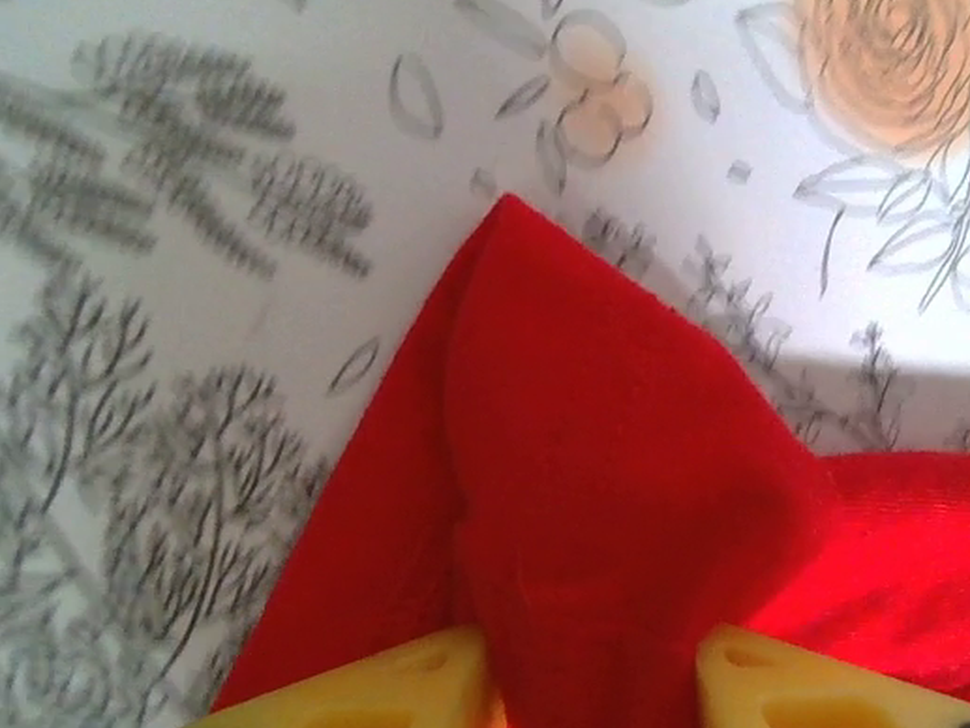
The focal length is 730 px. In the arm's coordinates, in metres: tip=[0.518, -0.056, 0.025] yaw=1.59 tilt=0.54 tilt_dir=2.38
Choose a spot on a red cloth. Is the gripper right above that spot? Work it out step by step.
Red cloth: pixel (563, 477)
Where the gripper would land: (587, 653)
Offset right in the picture ≈ -0.005 m
Offset up in the picture ≈ 0.024 m
Picture right, in the arm's axes = (cos(yaw), sin(yaw)) = (cos(1.59), sin(1.59)) = (-0.019, 1.000)
Picture up, in the arm's axes = (-sin(yaw), cos(yaw)) = (-1.000, -0.019)
Move = offset right × picture right + offset up × picture up = -0.005 × (-0.019, 1.000) + 0.024 × (-1.000, -0.019) = (-0.024, -0.005) m
New position = tip + move = (0.518, -0.056) + (-0.024, -0.005) = (0.494, -0.061) m
Length of the move = √((-0.024)² + (-0.005)²) = 0.025 m
Lined up (within 0.02 m)? 0.025 ≥ 0.02, so no
